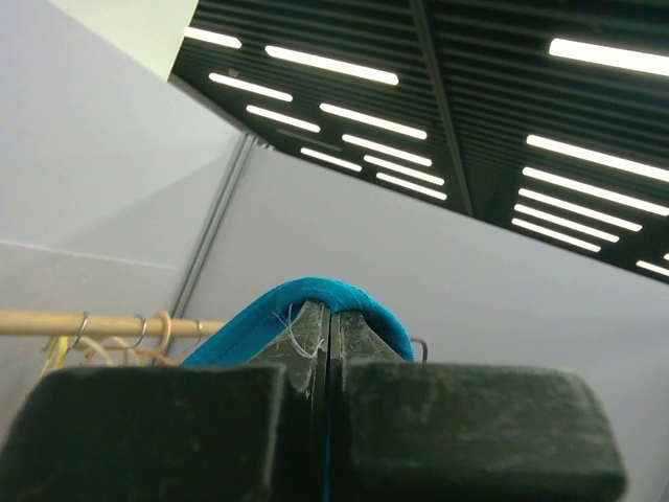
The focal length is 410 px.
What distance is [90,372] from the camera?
0.03m

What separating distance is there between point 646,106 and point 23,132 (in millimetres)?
2265

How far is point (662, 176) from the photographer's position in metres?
2.15

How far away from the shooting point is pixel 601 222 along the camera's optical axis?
2.73 m

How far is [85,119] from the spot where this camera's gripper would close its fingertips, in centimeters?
69.8

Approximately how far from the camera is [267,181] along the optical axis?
1.00 metres

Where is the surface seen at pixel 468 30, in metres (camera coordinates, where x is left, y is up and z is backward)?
(-0.611, 1.009, -1.844)

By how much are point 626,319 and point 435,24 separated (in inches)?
65.73

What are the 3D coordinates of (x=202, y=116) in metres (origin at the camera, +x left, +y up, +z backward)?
(0.288, 0.296, -0.885)

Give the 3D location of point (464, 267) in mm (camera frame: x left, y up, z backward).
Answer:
(-260, -29, -818)

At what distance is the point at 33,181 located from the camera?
631 millimetres

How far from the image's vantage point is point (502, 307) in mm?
783

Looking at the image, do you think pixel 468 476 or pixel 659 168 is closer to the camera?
pixel 468 476

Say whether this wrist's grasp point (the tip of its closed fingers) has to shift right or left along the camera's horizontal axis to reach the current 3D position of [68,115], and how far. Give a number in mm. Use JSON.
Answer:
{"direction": "left", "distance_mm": 419}

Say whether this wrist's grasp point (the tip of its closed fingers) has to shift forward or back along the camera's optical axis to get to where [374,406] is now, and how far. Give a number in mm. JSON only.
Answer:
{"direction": "back", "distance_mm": 114}

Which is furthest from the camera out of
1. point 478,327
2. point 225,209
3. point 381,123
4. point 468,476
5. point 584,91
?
point 381,123

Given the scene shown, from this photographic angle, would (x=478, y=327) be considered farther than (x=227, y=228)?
No

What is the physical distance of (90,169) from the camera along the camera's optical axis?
0.70 meters

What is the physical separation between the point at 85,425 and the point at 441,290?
0.83m

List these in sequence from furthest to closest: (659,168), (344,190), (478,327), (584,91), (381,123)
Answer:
(381,123)
(659,168)
(584,91)
(344,190)
(478,327)

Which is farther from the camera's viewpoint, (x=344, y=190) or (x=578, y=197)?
(x=578, y=197)

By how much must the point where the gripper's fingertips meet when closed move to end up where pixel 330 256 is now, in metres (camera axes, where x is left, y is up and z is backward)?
(0.006, 0.008, -0.766)

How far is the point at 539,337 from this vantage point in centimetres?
75.4

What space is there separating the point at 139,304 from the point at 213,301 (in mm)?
167

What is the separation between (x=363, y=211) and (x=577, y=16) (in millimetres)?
1377

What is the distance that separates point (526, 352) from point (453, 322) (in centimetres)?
14.2

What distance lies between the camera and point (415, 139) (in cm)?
281.1
